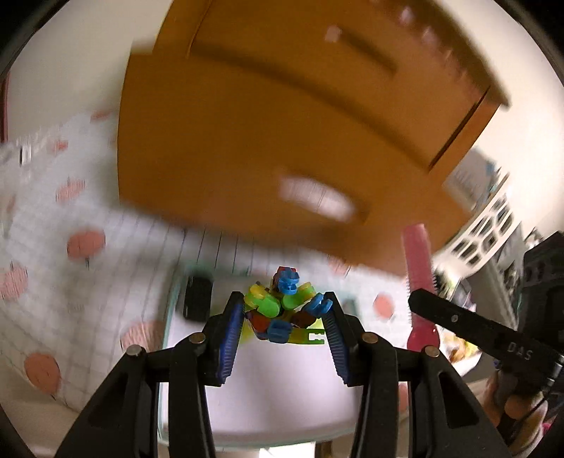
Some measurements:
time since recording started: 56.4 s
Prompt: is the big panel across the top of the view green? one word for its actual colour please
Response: brown

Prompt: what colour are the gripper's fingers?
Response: they're black

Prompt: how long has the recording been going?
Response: 56.4 s

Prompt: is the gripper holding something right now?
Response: yes, it is

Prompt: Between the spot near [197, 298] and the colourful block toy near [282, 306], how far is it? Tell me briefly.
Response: The distance is about 18.6 centimetres.

